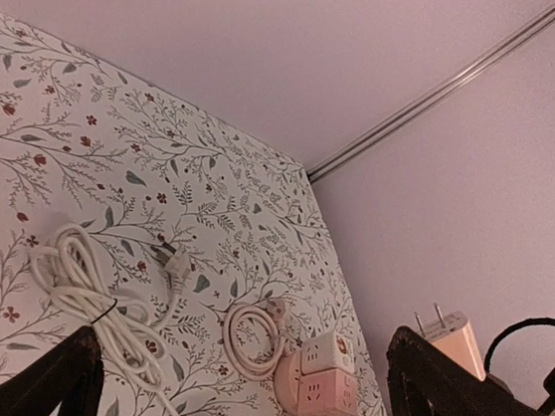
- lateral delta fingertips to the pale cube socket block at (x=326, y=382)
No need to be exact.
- 11cm to the right
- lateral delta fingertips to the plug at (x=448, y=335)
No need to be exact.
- 11cm to the right
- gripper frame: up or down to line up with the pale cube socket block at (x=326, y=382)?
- down
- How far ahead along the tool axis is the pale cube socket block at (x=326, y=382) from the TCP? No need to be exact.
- ~17cm
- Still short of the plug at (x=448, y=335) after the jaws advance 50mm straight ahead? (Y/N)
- N
